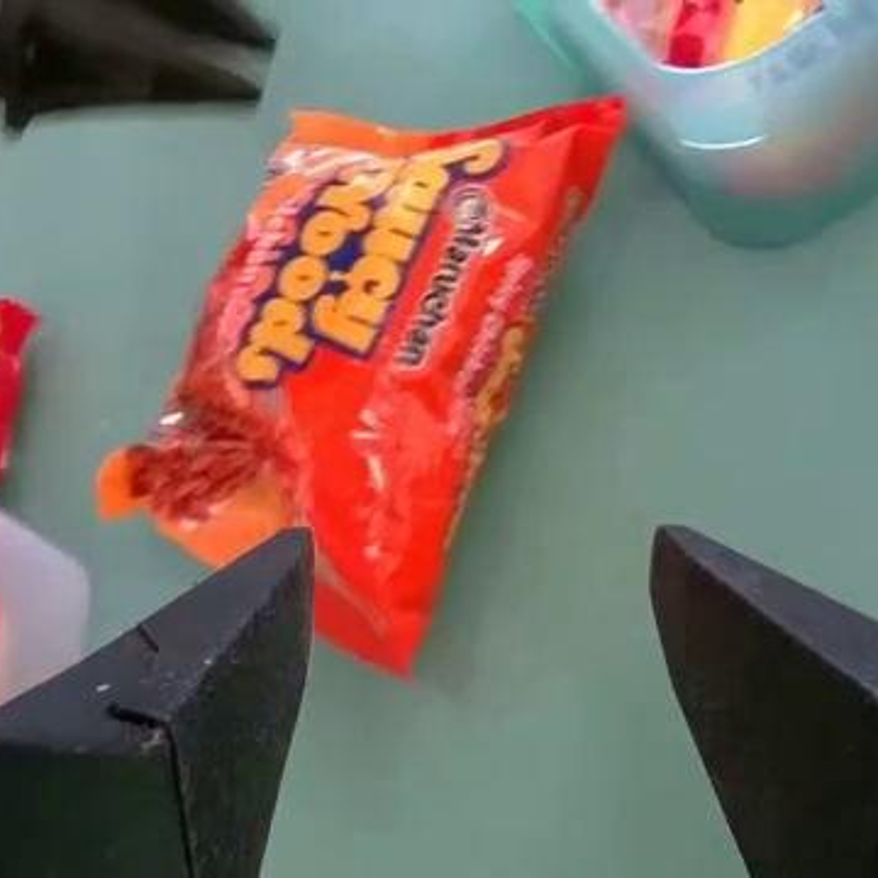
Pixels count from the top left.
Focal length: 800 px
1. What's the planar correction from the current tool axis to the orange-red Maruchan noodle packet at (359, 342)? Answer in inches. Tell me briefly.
Roughly 1.1in left and 0.3in up.
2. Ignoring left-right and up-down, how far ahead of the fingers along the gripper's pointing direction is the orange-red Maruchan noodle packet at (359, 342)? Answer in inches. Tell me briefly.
About 3.9in.
